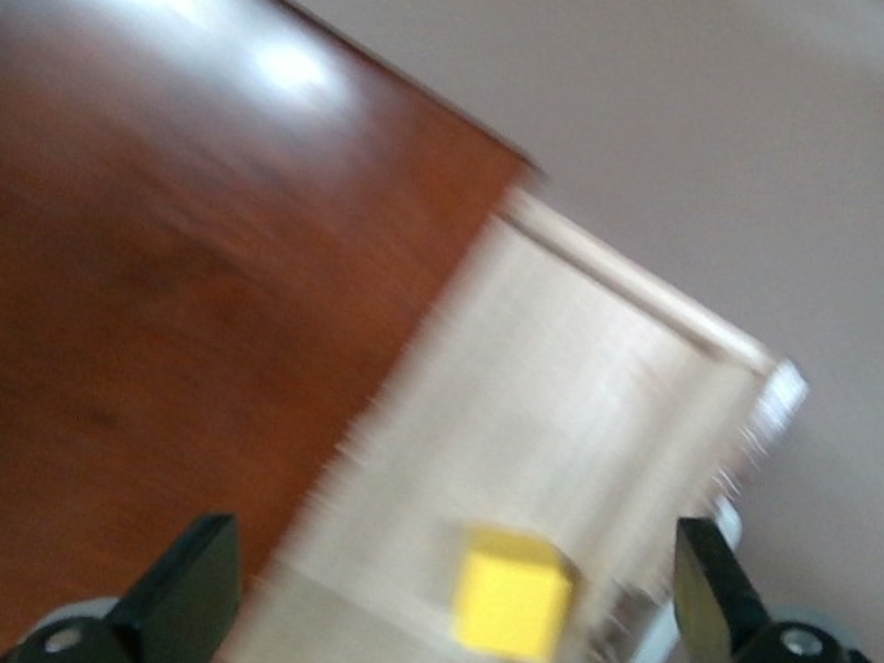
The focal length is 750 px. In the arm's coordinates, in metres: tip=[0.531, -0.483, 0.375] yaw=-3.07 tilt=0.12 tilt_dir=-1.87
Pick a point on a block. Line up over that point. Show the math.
Block: at (516, 587)
Where the gripper would land: (466, 386)
Offset right in the picture ≈ 0.026 m
Offset up in the picture ≈ -0.106 m
Picture right, in the arm's axes = (cos(yaw), sin(yaw)) = (cos(-3.07), sin(-3.07)) = (-0.997, -0.072)
Picture up, in the arm's axes = (-sin(yaw), cos(yaw)) = (0.072, -0.997)
Move = offset right × picture right + offset up × picture up = 0.026 × (-0.997, -0.072) + (-0.106) × (0.072, -0.997) = (-0.034, 0.104) m
New position = tip + move = (0.531, -0.483) + (-0.034, 0.104) = (0.497, -0.379) m
Distance to move = √((-0.034)² + 0.104²) = 0.109 m
Lined up before moving (within 0.02 m)? 0.109 ≥ 0.02, so no
